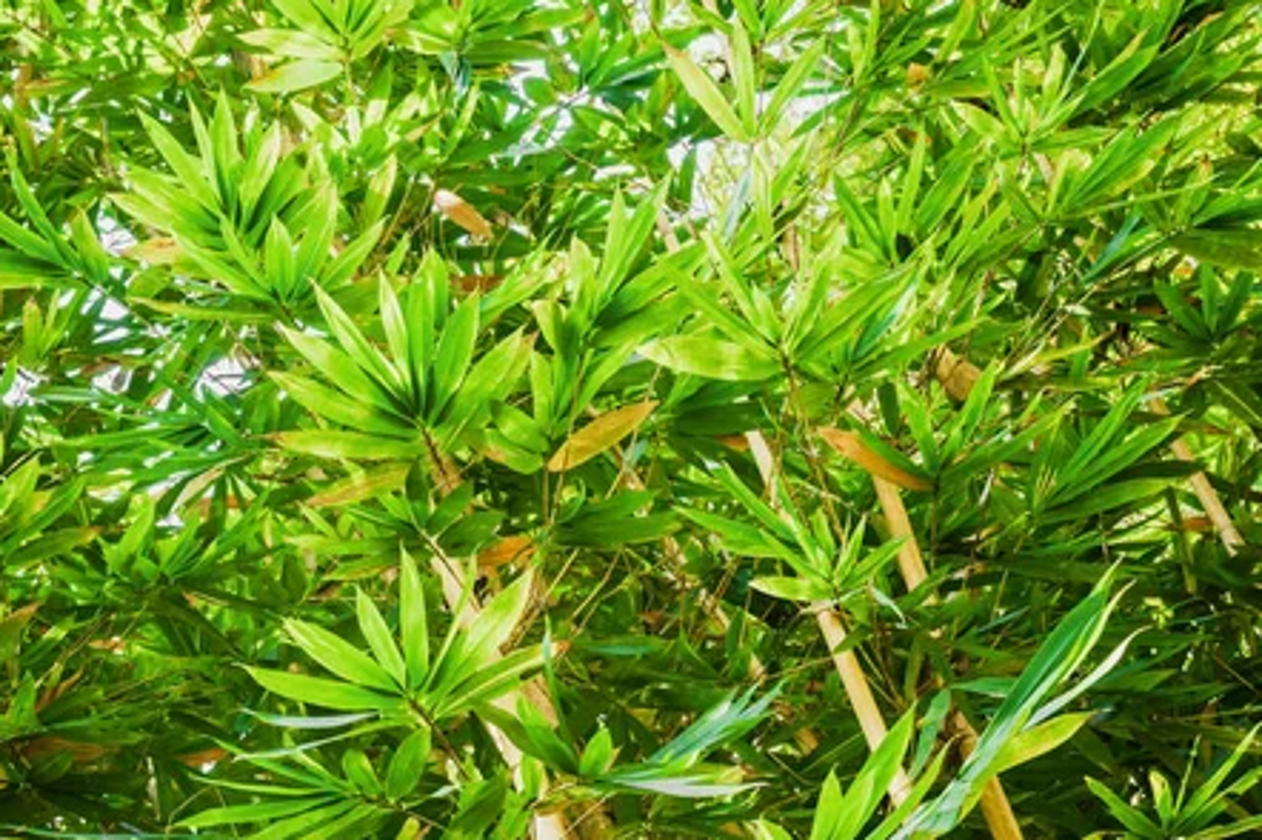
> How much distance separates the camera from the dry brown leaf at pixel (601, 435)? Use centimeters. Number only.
305.7
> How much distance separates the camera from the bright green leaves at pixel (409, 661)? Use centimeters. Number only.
275.4
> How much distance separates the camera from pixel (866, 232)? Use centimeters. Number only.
346.9
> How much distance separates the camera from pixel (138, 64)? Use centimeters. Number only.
412.1
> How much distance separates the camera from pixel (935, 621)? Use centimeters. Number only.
325.2
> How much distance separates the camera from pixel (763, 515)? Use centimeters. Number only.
311.1
